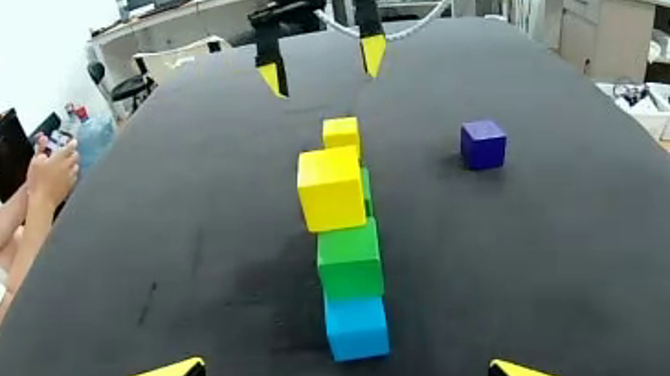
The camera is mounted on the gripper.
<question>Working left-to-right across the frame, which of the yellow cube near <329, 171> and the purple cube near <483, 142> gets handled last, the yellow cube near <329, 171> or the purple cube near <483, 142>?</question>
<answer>the purple cube</answer>
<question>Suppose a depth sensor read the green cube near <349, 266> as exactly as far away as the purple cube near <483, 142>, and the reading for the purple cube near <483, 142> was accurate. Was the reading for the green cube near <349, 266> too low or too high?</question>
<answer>too high</answer>
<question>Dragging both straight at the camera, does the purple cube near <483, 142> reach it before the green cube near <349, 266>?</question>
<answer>no</answer>
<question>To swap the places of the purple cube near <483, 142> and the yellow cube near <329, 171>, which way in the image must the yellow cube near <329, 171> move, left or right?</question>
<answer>right</answer>
